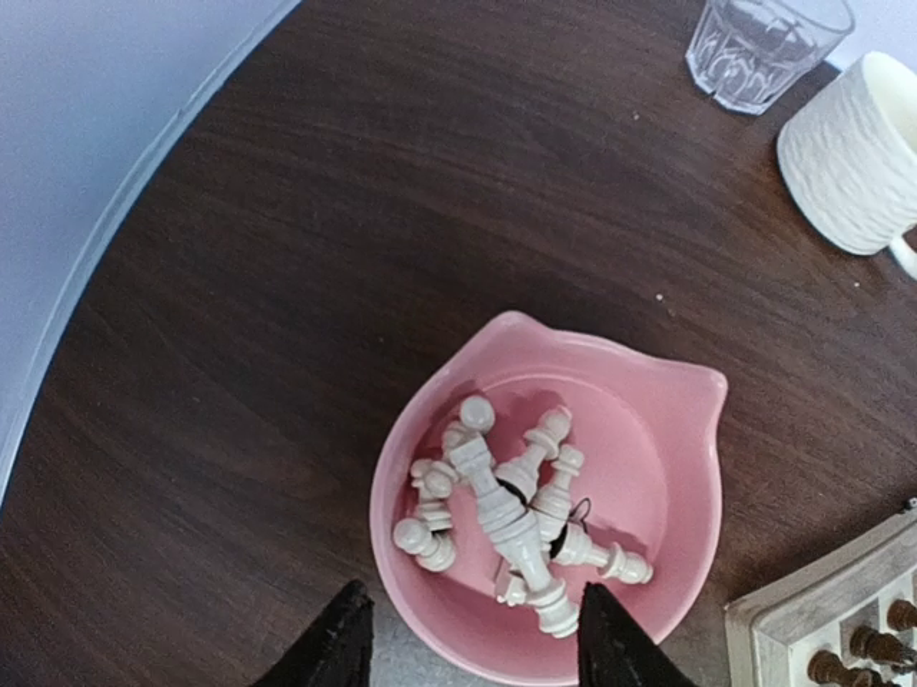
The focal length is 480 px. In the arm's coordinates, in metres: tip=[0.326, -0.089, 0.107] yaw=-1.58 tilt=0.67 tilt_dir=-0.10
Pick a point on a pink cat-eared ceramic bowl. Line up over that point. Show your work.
Pink cat-eared ceramic bowl: at (645, 411)
Where the gripper would land: (460, 549)
Offset right in the picture ≈ 0.073 m
Offset up in the picture ≈ 0.054 m
Picture right, in the arm's axes = (cos(yaw), sin(yaw)) = (cos(-1.58), sin(-1.58)) = (-0.009, -1.000)
Picture up, in the arm's axes = (-sin(yaw), cos(yaw)) = (1.000, -0.009)
Move = offset right * picture right + offset up * picture up = 0.073 * (-0.009, -1.000) + 0.054 * (1.000, -0.009) = (0.053, -0.073) m
Target = tip + move = (0.326, -0.089) + (0.053, -0.073) = (0.379, -0.162) m
Length of the move = sqrt(0.053^2 + (-0.073)^2) = 0.090 m
Lined up before moving (within 0.02 m)? 0.090 >= 0.02, so no
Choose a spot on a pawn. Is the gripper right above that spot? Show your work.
Pawn: at (431, 550)
Where the gripper would land: (460, 549)
Offset right in the picture ≈ -0.011 m
Offset up in the picture ≈ 0.002 m
Picture right, in the arm's axes = (cos(yaw), sin(yaw)) = (cos(-1.58), sin(-1.58)) = (-0.009, -1.000)
Picture up, in the arm's axes = (-sin(yaw), cos(yaw)) = (1.000, -0.009)
Move = offset right * picture right + offset up * picture up = -0.011 * (-0.009, -1.000) + 0.002 * (1.000, -0.009) = (0.002, 0.011) m
Target = tip + move = (0.326, -0.089) + (0.002, 0.011) = (0.328, -0.078) m
Length of the move = sqrt(0.002^2 + 0.011^2) = 0.011 m
Lined up (within 0.02 m)? 0.011 < 0.02, so yes
